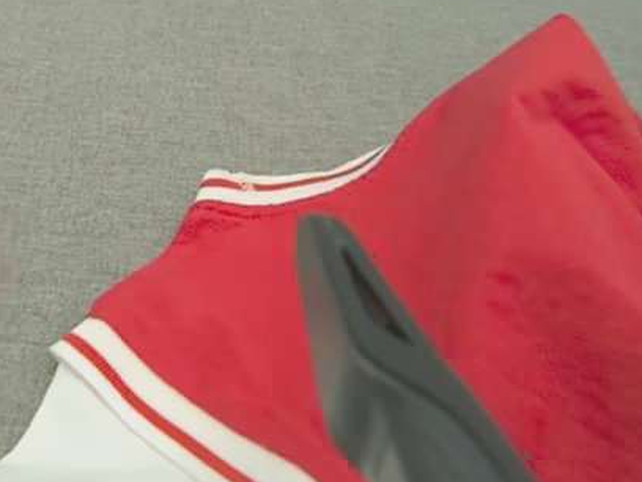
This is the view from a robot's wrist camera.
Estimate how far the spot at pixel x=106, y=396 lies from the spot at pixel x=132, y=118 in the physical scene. Around 130 mm
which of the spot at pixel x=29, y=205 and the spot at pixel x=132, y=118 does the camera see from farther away The spot at pixel x=132, y=118
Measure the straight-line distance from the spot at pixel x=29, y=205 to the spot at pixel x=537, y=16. Around 286 mm
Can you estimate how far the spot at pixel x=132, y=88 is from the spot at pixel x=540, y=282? Around 186 mm
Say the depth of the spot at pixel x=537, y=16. Around 423 mm
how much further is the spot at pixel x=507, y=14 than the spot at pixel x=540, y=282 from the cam Around 227 mm
